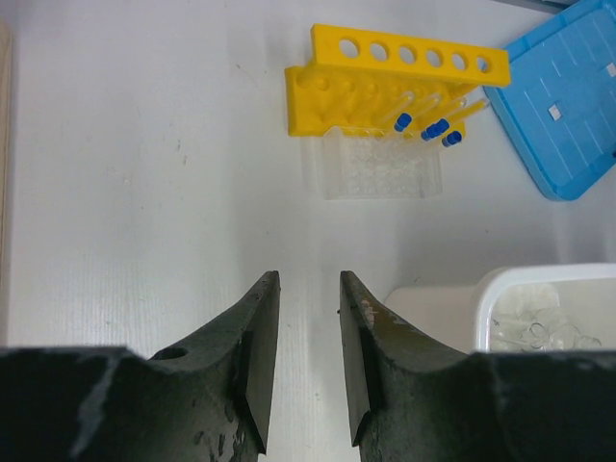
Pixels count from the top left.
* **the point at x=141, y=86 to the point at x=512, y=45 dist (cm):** 49.6
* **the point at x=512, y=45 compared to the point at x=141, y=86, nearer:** point at x=141, y=86
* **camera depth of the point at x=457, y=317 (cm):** 30.8
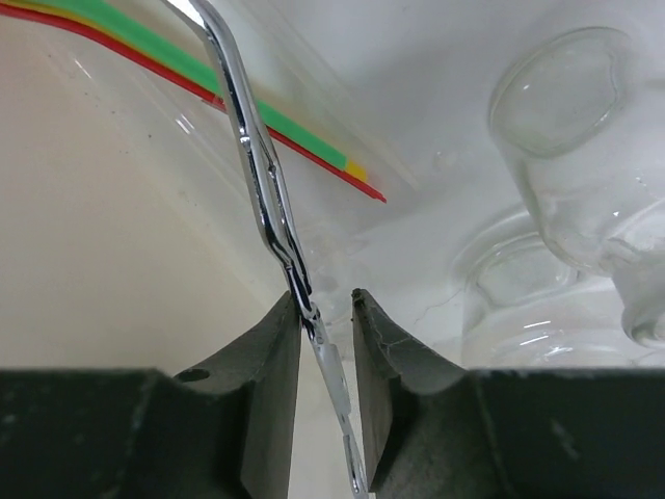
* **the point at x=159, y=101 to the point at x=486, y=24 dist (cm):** 9.9
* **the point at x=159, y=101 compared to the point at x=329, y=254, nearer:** point at x=159, y=101
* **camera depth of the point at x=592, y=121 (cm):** 13.8
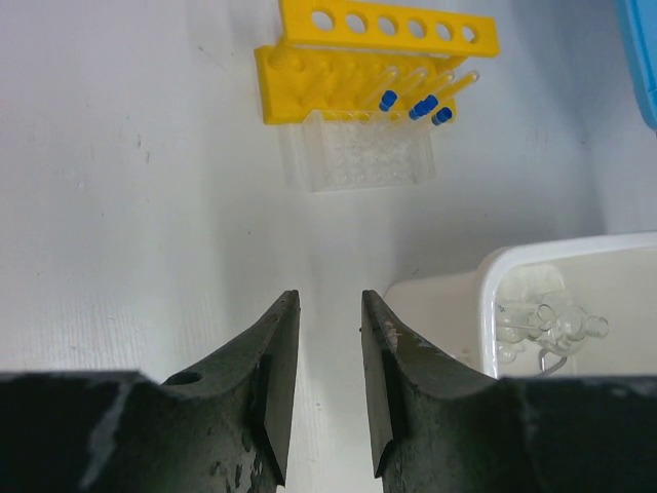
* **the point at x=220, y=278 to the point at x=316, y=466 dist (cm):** 20.6
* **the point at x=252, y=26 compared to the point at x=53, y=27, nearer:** point at x=53, y=27
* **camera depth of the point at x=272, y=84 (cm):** 39.6
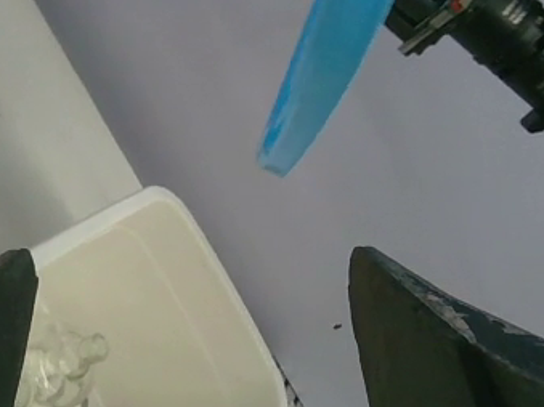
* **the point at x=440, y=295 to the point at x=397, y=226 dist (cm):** 73.6
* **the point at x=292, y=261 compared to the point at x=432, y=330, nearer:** point at x=432, y=330
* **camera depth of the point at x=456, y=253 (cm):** 82.9
